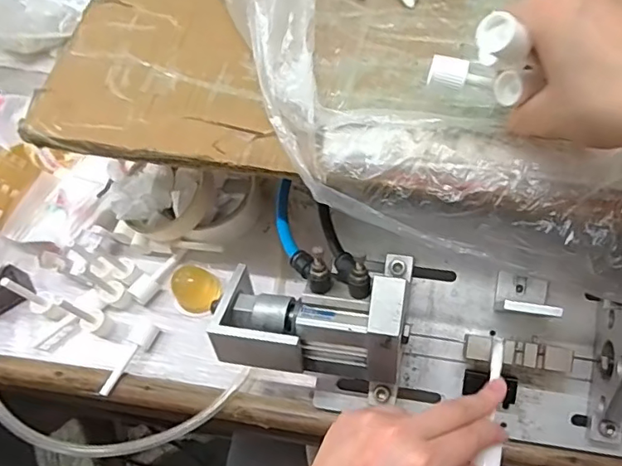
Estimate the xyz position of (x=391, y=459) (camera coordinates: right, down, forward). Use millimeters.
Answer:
(40, 113, 249)

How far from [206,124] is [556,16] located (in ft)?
0.72

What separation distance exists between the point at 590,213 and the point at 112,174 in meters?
0.41

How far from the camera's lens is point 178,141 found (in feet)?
1.16

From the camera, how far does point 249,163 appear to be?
0.34 metres

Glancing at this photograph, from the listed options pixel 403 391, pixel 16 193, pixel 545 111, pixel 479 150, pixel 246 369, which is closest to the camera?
pixel 545 111

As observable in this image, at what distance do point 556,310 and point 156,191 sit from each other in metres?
0.34

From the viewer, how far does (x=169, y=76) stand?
0.38 metres

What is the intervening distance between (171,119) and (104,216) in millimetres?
177

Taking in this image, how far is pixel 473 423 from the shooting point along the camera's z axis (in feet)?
0.92

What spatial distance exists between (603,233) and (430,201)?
95 mm

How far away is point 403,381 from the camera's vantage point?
0.37m

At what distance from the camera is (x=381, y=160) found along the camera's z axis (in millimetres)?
301

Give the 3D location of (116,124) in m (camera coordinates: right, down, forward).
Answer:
(-0.126, -0.070, 0.370)

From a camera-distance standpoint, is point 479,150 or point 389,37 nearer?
point 479,150

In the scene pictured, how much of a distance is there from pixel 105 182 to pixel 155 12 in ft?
0.51

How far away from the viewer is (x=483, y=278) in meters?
0.37

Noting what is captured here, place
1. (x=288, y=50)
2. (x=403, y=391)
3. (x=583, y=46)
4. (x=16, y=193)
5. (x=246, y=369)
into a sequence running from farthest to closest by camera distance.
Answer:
(x=16, y=193), (x=246, y=369), (x=403, y=391), (x=288, y=50), (x=583, y=46)

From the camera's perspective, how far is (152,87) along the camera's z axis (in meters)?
0.38

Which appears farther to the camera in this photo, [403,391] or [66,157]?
[66,157]

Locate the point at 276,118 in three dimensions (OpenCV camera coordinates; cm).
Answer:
(-1.8, -6.4, 30.9)

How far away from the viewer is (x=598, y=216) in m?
0.27

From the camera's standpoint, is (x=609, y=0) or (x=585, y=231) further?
(x=585, y=231)
